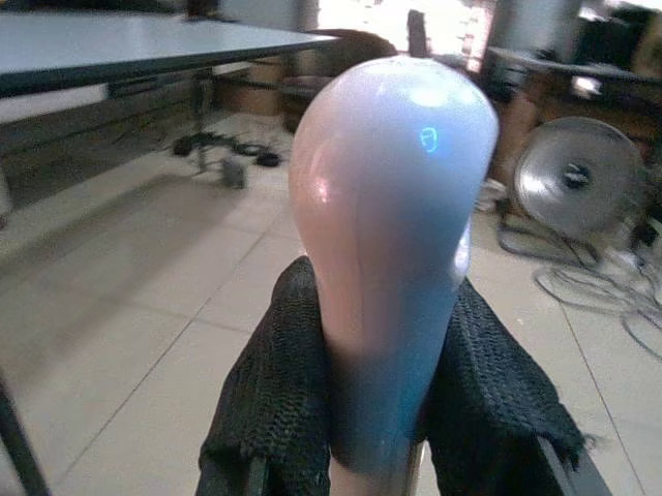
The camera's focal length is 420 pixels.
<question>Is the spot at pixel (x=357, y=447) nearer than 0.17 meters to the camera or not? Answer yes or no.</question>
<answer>Yes</answer>
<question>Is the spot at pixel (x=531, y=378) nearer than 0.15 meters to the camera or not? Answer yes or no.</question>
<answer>Yes</answer>
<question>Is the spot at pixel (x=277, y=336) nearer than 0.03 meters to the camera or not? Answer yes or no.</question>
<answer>No</answer>
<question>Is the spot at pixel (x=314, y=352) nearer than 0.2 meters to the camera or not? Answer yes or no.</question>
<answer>Yes</answer>
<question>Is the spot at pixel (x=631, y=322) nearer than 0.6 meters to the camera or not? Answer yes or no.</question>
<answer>No</answer>
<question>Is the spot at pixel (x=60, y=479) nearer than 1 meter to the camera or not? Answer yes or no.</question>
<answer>Yes</answer>
